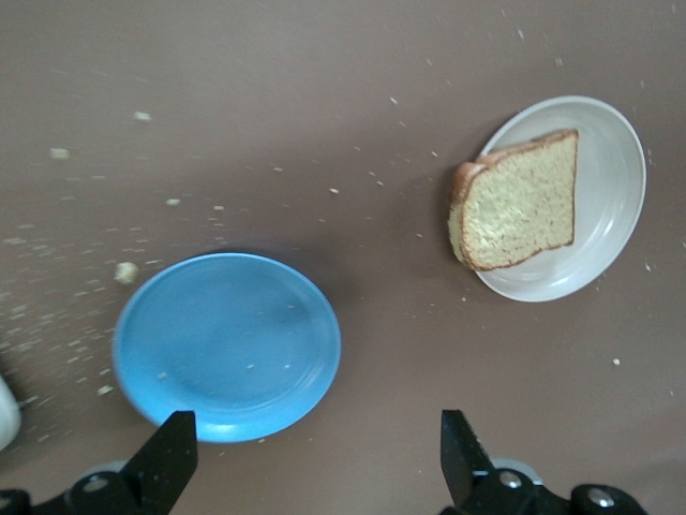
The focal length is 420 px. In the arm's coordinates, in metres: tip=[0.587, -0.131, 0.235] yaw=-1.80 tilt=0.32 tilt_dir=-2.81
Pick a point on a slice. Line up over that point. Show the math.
Slice: pixel (512, 195)
Spot straight below the gripper: (288, 242)
Error right in the picture ≈ 0.196 m
Error up in the picture ≈ 0.039 m
Picture right, in the arm's axes = (cos(yaw), sin(yaw)) = (cos(-1.80), sin(-1.80)) = (-0.227, -0.974)
Picture up, in the arm's axes = (-sin(yaw), cos(yaw)) = (0.974, -0.227)
Move = error right · picture right + error up · picture up = 0.196 · (-0.227, -0.974) + 0.039 · (0.974, -0.227) = (-0.007, -0.200) m
Goal = tip + move = (0.587, -0.131) + (-0.007, -0.200) = (0.580, -0.331) m
Length of the move = √((-0.007)² + (-0.200)²) = 0.200 m
Lined up to begin with (within 0.02 m)? 0.200 ≥ 0.02, so no
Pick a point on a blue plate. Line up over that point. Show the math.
Blue plate: pixel (229, 337)
Spot straight below the gripper: (288, 242)
Error right in the picture ≈ -0.063 m
Error up in the picture ≈ -0.087 m
Picture right, in the arm's axes = (cos(yaw), sin(yaw)) = (cos(-1.80), sin(-1.80)) = (-0.227, -0.974)
Picture up, in the arm's axes = (-sin(yaw), cos(yaw)) = (0.974, -0.227)
Move = error right · picture right + error up · picture up = -0.063 · (-0.227, -0.974) + (-0.087) · (0.974, -0.227) = (-0.070, 0.081) m
Goal = tip + move = (0.587, -0.131) + (-0.070, 0.081) = (0.517, -0.050) m
Length of the move = √((-0.070)² + 0.081²) = 0.107 m
Lined up to begin with (within 0.02 m)? 0.107 ≥ 0.02, so no
